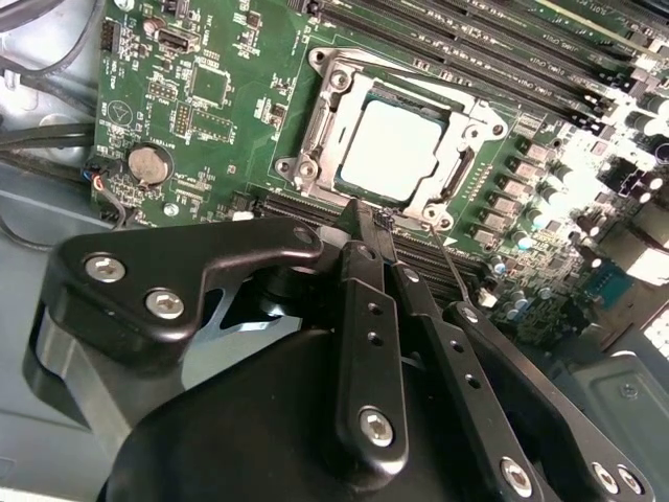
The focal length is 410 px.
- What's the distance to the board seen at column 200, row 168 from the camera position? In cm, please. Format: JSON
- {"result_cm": 21.8}
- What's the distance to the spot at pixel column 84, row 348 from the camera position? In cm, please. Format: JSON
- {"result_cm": 6.9}
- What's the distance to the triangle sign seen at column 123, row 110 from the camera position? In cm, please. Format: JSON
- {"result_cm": 20.3}
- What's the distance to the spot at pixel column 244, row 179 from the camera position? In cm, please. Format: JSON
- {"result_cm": 22.1}
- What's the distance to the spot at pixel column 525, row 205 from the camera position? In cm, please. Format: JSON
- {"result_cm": 22.5}
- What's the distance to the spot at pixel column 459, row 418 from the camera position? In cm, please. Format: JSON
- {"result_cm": 7.3}
